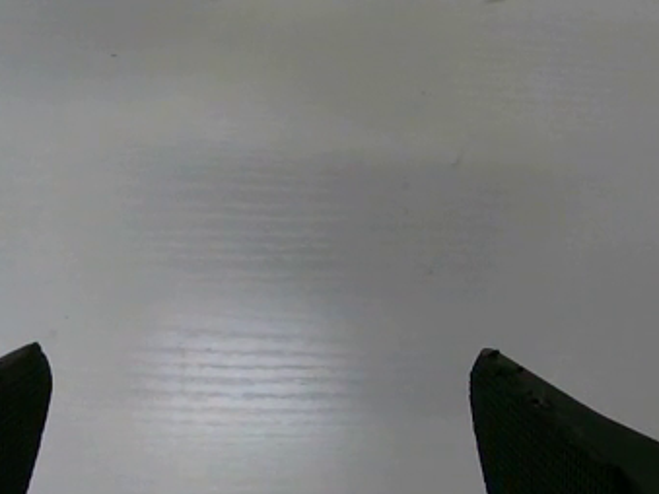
State how much farther from the camera the spot at 463,296 is than the spot at 582,423. Give it in cm.
Answer: approx. 18.3 centimeters
how far is the spot at 296,8 from the spot at 463,296 in real life
Give it in cm.
Answer: approx. 12.0 centimeters
Depth of the spot at 296,8 from the viewer, in cm?
Answer: approx. 24.3 centimeters
depth of the spot at 125,240
Give it in cm.
Answer: approx. 24.6 centimeters
Need depth of the spot at 393,172 from the camera. Give it in cm.
Answer: approx. 26.7 centimeters
Give me the range from the camera to the spot at 240,407. Give it in cm.
Answer: approx. 27.2 centimeters
